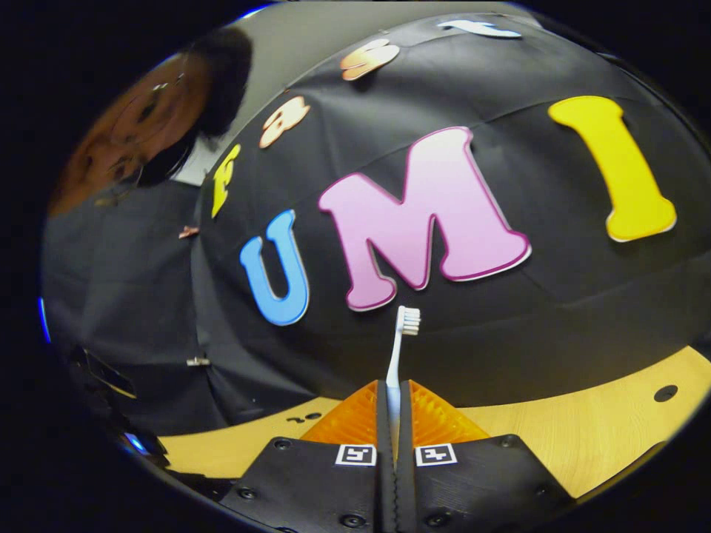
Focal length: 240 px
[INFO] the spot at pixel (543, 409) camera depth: 9.9 in
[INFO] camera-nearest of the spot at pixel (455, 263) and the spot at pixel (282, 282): the spot at pixel (455, 263)
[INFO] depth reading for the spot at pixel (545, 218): 10.8 in
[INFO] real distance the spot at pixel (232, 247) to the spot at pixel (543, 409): 40.3 in
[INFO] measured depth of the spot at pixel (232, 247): 31.1 in
